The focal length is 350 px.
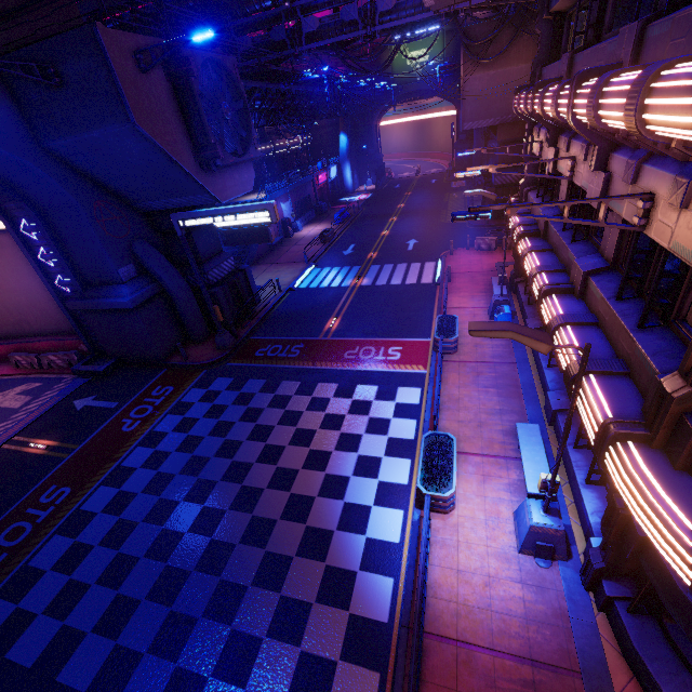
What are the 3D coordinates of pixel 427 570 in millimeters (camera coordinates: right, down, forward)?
(2011, 5527, 8523)

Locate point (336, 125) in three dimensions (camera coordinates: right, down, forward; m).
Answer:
(-1.50, -35.81, 56.31)

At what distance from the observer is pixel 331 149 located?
5756cm

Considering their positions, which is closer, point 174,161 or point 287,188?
point 174,161

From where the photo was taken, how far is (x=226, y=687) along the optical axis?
7.44 meters

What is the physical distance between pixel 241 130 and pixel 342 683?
68.8ft

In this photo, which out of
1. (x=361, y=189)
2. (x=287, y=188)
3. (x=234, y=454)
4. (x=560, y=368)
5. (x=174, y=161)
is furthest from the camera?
(x=361, y=189)

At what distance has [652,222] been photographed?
228 inches

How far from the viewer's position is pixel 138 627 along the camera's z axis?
28.4 ft

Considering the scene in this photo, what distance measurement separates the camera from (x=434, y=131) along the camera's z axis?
73.8 meters

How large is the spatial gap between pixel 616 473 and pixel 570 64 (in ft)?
38.2

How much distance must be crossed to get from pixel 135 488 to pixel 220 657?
6.78 meters

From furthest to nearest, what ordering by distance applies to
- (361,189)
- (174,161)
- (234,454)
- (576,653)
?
(361,189), (174,161), (234,454), (576,653)

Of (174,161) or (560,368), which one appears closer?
(560,368)

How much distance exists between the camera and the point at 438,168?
64.3m

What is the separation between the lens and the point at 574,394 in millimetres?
6207

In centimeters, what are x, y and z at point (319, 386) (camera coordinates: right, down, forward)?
(-119, 183, 1558)

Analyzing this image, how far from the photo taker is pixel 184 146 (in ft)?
47.6

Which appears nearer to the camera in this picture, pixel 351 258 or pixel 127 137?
pixel 127 137

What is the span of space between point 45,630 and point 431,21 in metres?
32.8

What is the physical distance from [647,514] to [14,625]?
1452 cm

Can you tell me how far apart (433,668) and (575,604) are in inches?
133

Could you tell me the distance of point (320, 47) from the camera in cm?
2370
